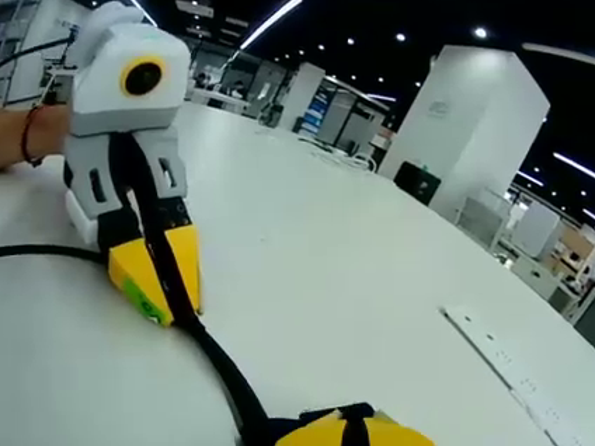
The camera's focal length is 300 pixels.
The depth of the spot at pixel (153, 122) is 17.3 centimeters.
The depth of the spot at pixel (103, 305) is 13.4 centimeters.
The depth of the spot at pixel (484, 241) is 199.3 centimeters.
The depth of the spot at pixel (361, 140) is 602.3 centimeters.
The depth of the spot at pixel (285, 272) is 23.8 centimeters.
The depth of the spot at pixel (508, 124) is 227.1 centimeters.
